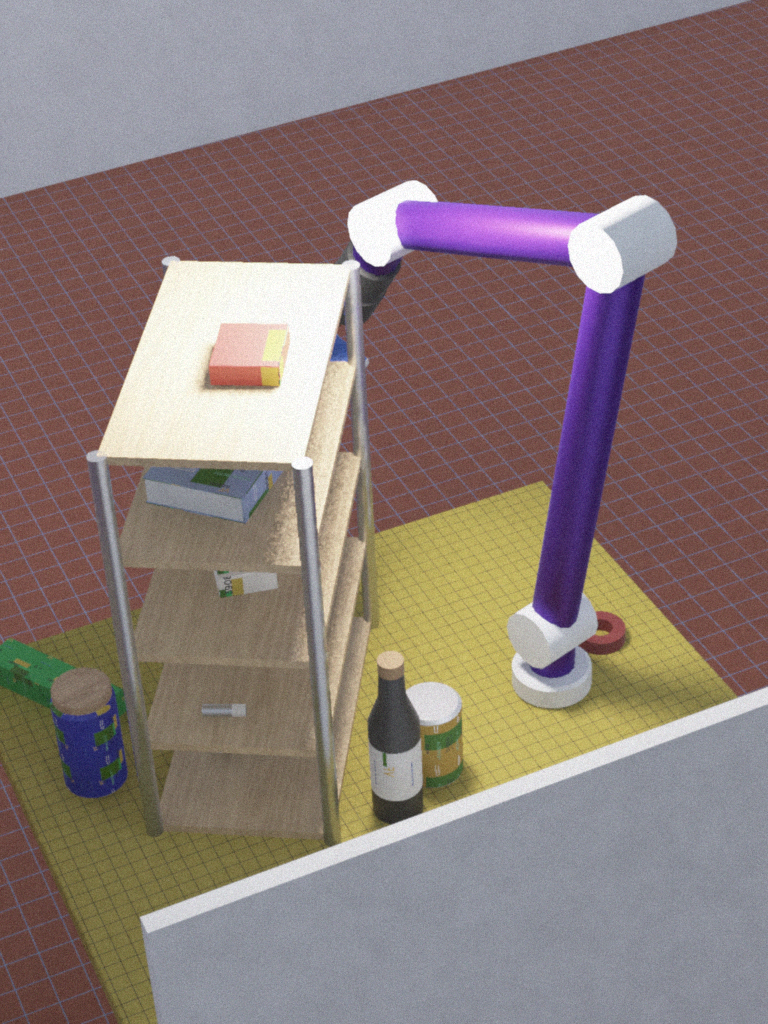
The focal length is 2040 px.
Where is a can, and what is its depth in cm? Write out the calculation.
Pixel: (439, 732)
Endpoints: (431, 682), (449, 783)
Apparent span = sqrt((449 - 431)^2 + (783 - 682)^2) = 103 px
Actual span: about 12.4 cm
Distance from the camera = focal length * actual span / apparent span = 2040 * 12.4 / 103 = 245.6 cm
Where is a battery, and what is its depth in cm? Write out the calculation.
Pixel: (223, 710)
Endpoints: (201, 710), (246, 710)
Apparent span = 246 - 201 = 45 px
Actual span: about 5.1 cm
Distance from the camera = focal length * actual span / apparent span = 2040 * 5.1 / 45 = 231.2 cm
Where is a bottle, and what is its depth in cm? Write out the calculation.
Pixel: (394, 745)
Endpoints: (368, 739), (420, 736)
Apparent span = sqrt((420 - 368)^2 + (739 - 736)^2) = 52 px
Actual span: about 5.9 cm
Distance from the camera = focal length * actual span / apparent span = 2040 * 5.9 / 52 = 231.5 cm
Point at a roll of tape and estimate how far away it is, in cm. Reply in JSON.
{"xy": [607, 640], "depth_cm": 259.5}
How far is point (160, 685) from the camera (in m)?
2.376
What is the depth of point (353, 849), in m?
1.816
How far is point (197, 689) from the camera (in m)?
2.368
